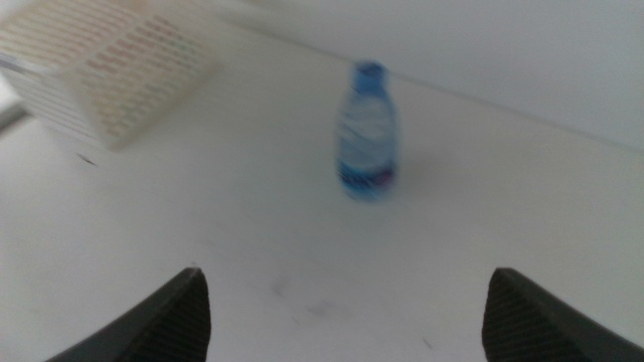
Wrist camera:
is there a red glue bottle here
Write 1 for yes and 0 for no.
0

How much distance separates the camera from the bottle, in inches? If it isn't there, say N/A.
roughly 18 inches

